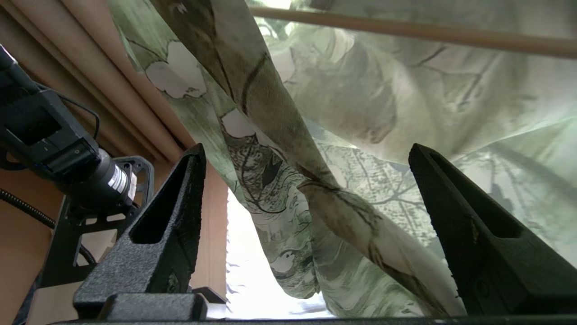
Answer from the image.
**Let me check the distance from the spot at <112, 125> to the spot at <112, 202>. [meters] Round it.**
It's about 0.96m.

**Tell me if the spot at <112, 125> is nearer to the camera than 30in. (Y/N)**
N

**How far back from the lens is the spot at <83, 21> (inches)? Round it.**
It's 37in away.

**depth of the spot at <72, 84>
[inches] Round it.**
Roughly 43in.

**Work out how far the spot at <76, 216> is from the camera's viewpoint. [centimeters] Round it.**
It's about 49cm away.

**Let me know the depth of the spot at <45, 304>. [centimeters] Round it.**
Maybe 40cm.

